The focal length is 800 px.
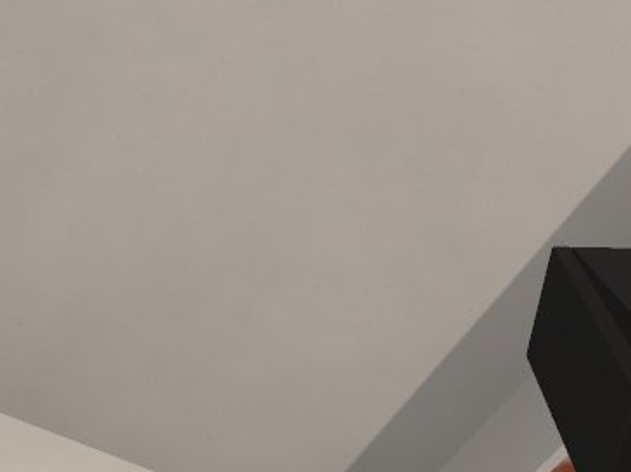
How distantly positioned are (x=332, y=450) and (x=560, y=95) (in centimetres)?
12.1

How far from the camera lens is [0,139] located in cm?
18.2

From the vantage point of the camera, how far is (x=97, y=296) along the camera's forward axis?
20.7 centimetres

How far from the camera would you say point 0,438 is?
0.718 ft

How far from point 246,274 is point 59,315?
0.169 ft

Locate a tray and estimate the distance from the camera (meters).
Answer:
(270, 137), 0.187 meters

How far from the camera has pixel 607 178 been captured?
7.84 inches

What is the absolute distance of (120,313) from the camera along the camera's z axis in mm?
210

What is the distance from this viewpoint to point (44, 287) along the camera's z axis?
20.4cm

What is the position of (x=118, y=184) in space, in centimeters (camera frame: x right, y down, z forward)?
(-4.8, -1.2, 19.0)

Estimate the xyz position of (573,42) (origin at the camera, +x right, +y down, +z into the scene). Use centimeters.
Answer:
(5.6, -4.3, 18.1)

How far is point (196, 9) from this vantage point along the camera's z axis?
17.0 centimetres

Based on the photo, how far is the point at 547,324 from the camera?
0.303 ft
